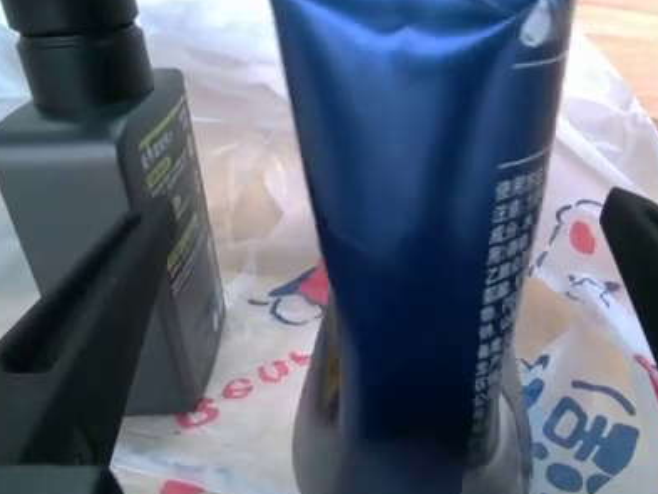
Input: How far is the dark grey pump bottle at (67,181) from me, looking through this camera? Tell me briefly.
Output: Looks like 13.4 centimeters.
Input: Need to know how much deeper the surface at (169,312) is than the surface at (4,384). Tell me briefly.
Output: Roughly 8.5 centimeters.
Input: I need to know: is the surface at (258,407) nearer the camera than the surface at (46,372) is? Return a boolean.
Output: False
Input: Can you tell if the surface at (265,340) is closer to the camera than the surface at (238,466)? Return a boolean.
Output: False
